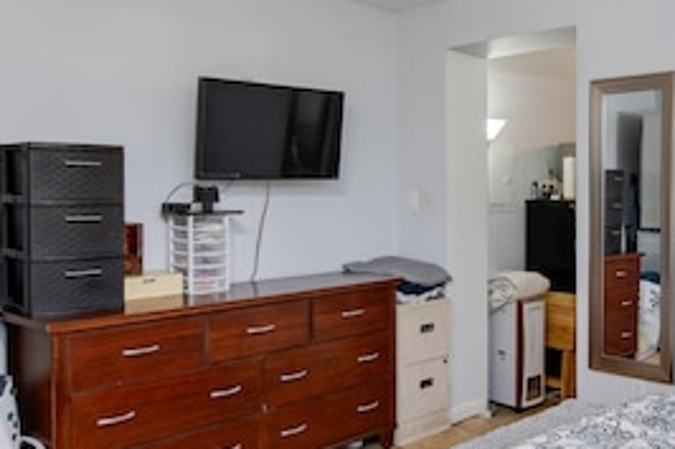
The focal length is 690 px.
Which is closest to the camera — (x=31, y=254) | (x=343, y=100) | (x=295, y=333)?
(x=31, y=254)

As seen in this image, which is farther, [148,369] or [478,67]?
[478,67]

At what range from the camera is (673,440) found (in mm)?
1669

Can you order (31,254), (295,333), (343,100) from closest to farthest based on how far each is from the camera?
1. (31,254)
2. (295,333)
3. (343,100)

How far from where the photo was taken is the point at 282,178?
3.53 meters

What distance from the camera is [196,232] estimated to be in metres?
3.17

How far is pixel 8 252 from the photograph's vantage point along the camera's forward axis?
114 inches

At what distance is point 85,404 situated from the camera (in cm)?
266

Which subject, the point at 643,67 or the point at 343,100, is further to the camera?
the point at 343,100

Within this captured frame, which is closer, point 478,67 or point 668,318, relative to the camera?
point 668,318

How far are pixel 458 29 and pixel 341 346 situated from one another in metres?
1.79

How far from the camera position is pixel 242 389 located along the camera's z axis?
3.05 meters

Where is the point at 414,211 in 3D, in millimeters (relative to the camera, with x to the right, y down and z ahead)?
(484, -76, 4024)

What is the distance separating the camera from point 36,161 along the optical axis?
2686mm

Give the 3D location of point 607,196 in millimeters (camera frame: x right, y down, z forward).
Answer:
(1279, -132, 3059)

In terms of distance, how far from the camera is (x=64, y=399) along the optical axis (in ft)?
8.62

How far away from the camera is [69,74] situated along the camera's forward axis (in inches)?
124

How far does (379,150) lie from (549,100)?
1.87 m

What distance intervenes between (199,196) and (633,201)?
1938mm

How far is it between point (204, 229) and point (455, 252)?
1389 mm

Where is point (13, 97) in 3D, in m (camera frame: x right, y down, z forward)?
(-1.19, -0.50, 3.04)

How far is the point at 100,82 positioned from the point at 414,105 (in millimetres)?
1623

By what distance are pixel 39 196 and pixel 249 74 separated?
4.22 ft
